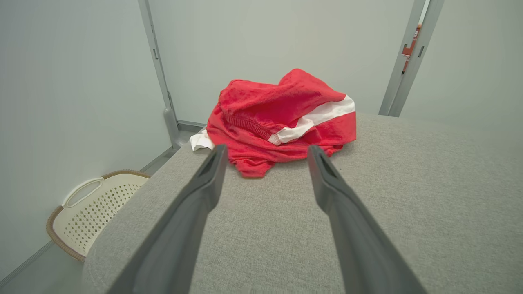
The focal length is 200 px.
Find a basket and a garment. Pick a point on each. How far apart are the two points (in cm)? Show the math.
Basket: pixel (94, 208), depth ≈ 56.7 cm
Garment: pixel (282, 118), depth ≈ 30.3 cm
Difference across the image ≈ 57.0 cm
Depth difference = 56.7 - 30.3 = 26.4 cm
Straight-line distance = sqrt(difference across the image^2 + depth difference^2) = sqrt(57.0^2 + 26.4^2) = 62.8 cm
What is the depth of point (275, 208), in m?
0.252
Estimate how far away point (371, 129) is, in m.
0.403
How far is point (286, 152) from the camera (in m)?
0.296
